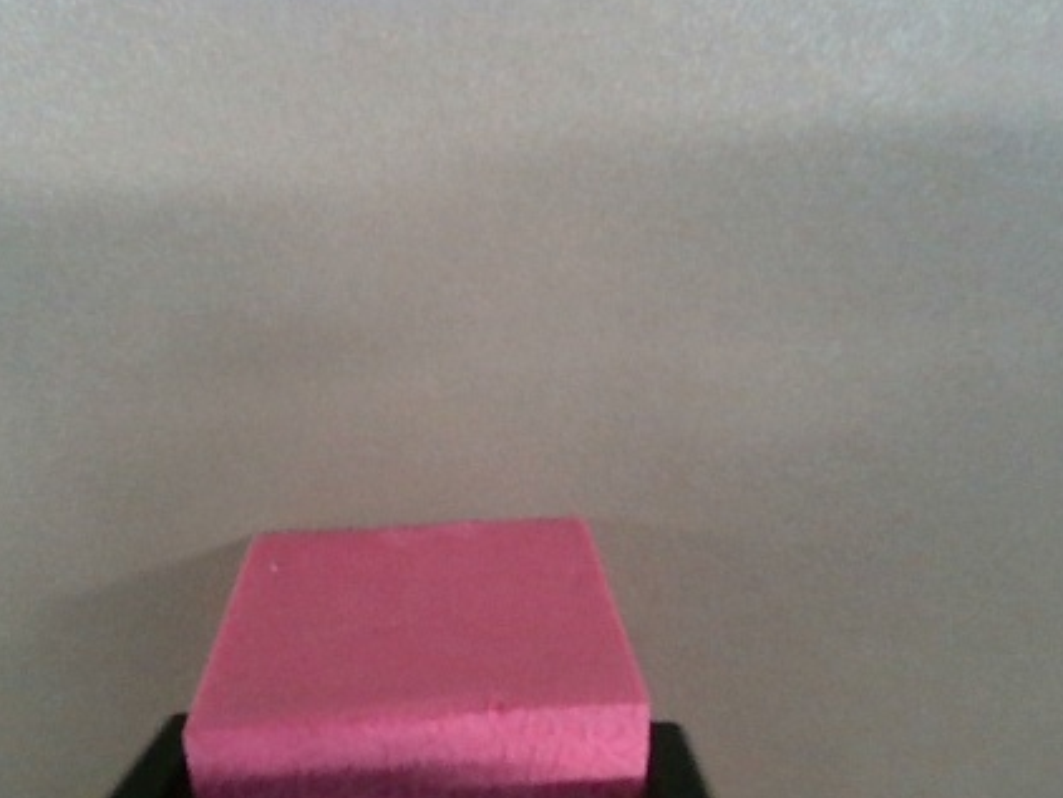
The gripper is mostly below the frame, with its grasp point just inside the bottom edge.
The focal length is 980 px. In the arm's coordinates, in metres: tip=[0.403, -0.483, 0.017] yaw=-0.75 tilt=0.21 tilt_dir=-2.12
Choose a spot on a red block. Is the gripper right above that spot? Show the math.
Red block: at (421, 781)
Going straight down, the gripper lands at: (425, 792)
Gap right in the image ~ 0.000 m
Gap up in the image ~ 0.025 m
Image right, in the arm's axes = (cos(yaw), sin(yaw)) = (cos(-0.75), sin(-0.75)) = (0.732, -0.682)
Image up, in the arm's axes = (-sin(yaw), cos(yaw)) = (0.682, 0.732)
Move = gap right * image right + gap up * image up = 0.000 * (0.732, -0.682) + 0.025 * (0.682, 0.732) = (0.017, 0.018) m
Target = tip + move = (0.403, -0.483) + (0.017, 0.018) = (0.420, -0.465) m
Length of the move = sqrt(0.017**2 + 0.018**2) = 0.025 m
Lined up (within 0.02 m)? 0.025 >= 0.02, so no
